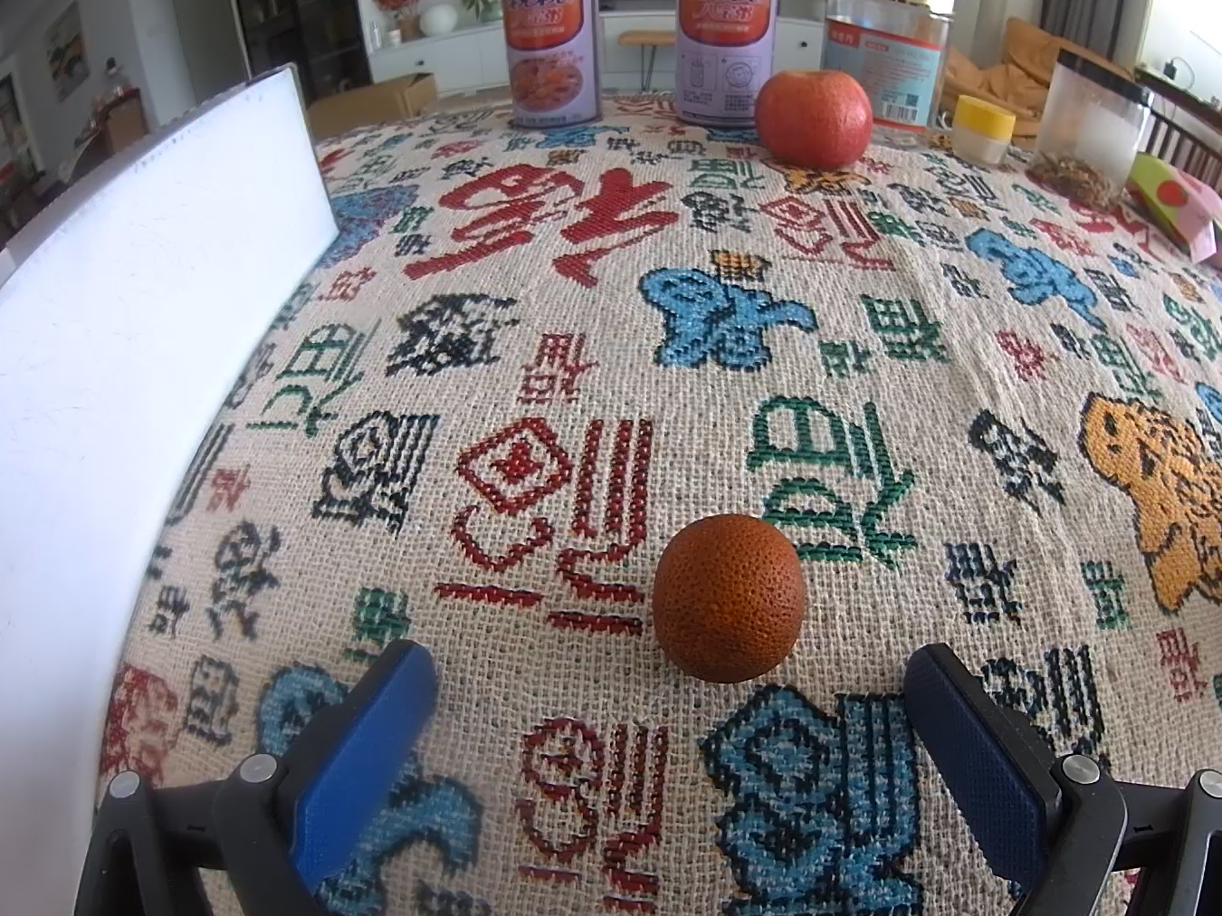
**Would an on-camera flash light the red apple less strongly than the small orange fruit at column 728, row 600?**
yes

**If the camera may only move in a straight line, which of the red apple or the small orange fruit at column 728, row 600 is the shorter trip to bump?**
the small orange fruit

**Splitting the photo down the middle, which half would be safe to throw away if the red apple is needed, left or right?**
left

